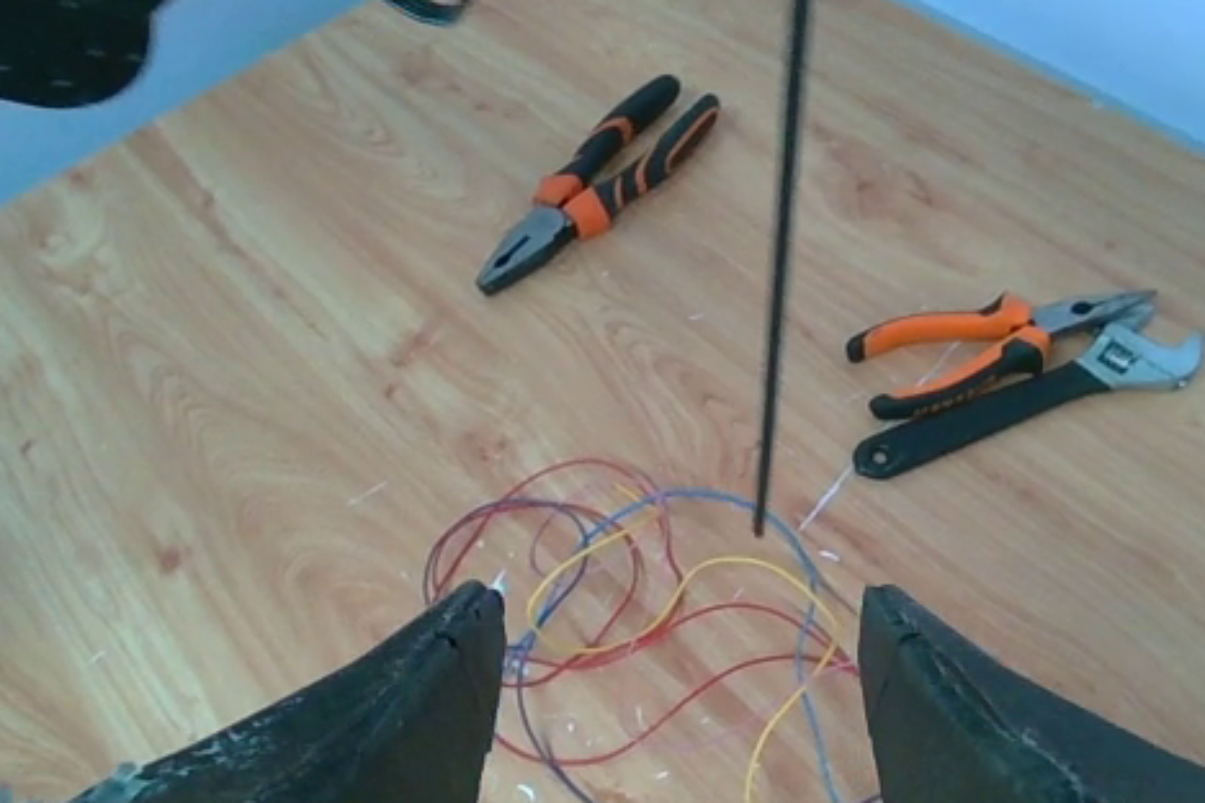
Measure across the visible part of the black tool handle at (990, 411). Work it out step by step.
Physical span ≈ 13.2 cm
Opposite edges: (855, 468), (1090, 370)
Span in pixels = √((1090 − 855)² + (468 − 370)²) = 255 px
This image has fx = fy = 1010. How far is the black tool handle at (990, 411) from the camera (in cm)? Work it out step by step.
Distance = focal length × physical span ÷ span in pixels = 1010 × 13.2 ÷ 255 = 52.3 cm
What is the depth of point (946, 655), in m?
0.111
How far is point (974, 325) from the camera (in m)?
0.518
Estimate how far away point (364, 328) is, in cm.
58.0
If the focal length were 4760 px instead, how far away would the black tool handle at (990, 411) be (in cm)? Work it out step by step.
Distance = focal length × physical span ÷ span in pixels = 4760 × 13.2 ÷ 255 = 246.4 cm
